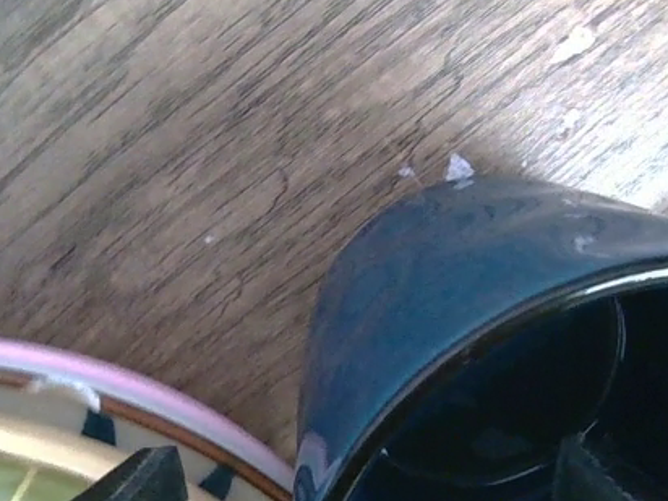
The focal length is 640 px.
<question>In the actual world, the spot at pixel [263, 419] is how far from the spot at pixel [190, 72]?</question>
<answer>That's roughly 84 millimeters.</answer>
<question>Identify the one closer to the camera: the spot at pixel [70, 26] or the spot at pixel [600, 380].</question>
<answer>The spot at pixel [70, 26] is the nearer one.</answer>
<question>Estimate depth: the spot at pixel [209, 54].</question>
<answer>Roughly 138 millimeters.</answer>
